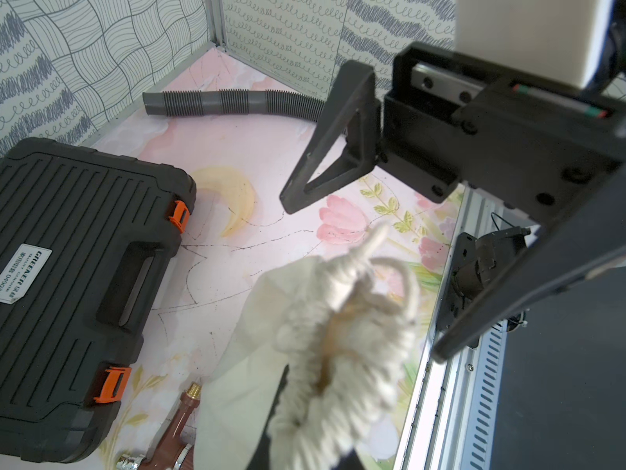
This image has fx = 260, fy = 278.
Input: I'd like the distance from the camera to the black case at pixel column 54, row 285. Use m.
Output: Estimated at 0.325 m.
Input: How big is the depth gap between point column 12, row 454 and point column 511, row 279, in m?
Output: 0.176 m behind.
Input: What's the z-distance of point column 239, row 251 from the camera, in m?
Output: The camera is 0.464 m from point column 239, row 251.
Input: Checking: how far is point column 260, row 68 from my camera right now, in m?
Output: 0.730 m.
